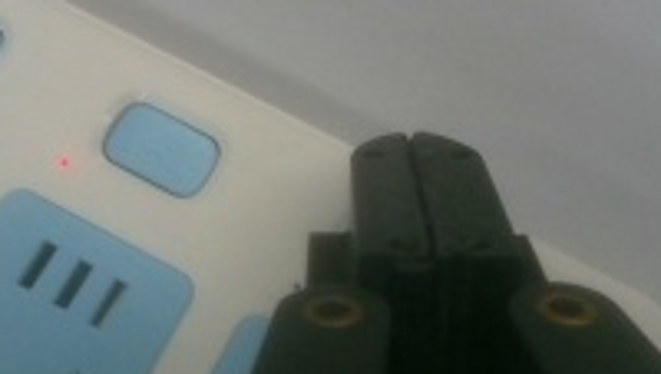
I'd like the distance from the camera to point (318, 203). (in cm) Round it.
about 12 centimeters
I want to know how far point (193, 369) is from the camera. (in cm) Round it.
about 11 centimeters
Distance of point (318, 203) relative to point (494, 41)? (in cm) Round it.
about 7 centimeters
